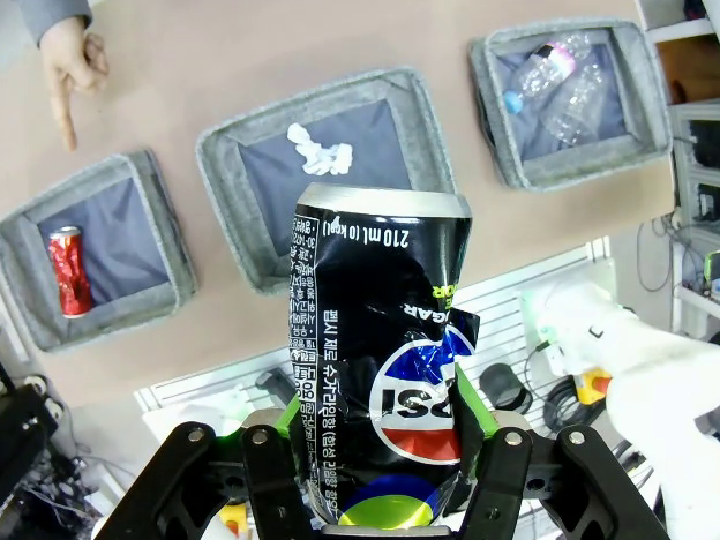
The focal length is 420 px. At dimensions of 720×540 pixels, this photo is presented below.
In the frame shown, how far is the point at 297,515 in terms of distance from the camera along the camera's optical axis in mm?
79

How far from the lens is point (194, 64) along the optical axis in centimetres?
49.3

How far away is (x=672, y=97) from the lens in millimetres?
1405

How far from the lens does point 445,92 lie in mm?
537

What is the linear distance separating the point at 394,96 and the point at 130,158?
0.344m

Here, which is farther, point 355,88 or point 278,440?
point 355,88

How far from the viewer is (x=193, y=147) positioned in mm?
526

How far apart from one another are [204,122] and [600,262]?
2.592 feet

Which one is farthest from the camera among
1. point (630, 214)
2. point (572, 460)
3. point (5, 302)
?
point (5, 302)

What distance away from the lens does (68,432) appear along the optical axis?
161.7 centimetres

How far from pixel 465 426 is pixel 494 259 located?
1.748 feet

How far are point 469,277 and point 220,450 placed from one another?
0.558m

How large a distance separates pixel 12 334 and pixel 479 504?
83.39 inches

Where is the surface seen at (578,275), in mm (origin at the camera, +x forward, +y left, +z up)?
(786, -451, -9)

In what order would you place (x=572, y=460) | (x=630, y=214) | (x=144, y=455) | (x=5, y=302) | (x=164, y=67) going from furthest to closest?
(x=144, y=455) → (x=5, y=302) → (x=630, y=214) → (x=164, y=67) → (x=572, y=460)

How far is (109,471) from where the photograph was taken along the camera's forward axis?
1699 mm

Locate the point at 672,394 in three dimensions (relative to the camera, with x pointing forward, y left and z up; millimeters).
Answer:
(437, -421, -165)

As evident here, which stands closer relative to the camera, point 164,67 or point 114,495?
point 164,67

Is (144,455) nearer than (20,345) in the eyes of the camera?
No

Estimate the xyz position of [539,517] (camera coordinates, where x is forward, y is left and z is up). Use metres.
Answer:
(0.844, -0.443, -0.611)

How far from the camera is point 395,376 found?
0.108 m

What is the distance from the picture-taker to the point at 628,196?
0.605 meters

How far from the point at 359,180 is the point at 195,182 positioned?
0.742 ft
